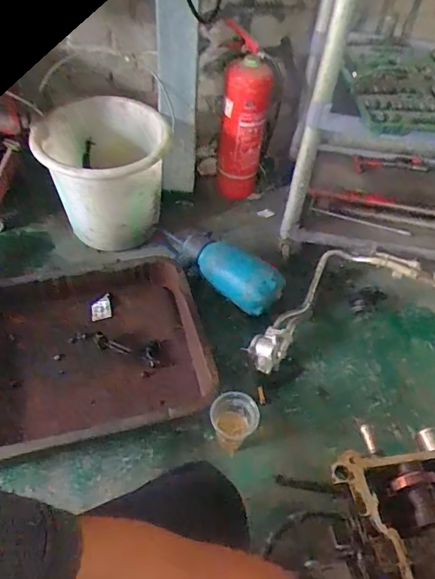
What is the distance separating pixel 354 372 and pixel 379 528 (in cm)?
71.1

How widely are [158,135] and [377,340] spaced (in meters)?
0.733

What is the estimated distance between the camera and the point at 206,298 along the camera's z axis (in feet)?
3.633

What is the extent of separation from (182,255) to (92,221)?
233 millimetres

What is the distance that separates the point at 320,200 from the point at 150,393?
2.129 feet

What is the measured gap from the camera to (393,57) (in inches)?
42.55

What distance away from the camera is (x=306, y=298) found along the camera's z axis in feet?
3.613

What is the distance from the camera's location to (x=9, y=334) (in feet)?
3.257

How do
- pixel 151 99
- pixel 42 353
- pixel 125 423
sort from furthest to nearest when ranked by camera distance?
pixel 151 99
pixel 42 353
pixel 125 423

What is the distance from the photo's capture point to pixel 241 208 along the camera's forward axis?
130.6 centimetres

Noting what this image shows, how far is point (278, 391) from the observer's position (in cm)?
101.1

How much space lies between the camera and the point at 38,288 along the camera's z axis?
3.304ft

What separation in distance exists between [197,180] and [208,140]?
0.430ft

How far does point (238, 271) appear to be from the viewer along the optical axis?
1.069 m

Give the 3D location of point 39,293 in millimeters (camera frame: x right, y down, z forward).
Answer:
(-399, 9, 1005)

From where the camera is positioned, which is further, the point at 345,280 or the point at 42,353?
the point at 345,280

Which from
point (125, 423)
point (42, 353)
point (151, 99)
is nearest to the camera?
point (125, 423)

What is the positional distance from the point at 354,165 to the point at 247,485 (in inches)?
38.82

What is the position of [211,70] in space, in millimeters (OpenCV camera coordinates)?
(-15, -577, 1179)

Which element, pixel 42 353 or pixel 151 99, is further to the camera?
pixel 151 99

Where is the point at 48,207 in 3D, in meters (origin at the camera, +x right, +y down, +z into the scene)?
(-0.498, -0.241, 1.322)

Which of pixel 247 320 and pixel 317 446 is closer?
pixel 317 446

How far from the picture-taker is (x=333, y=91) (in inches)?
37.58
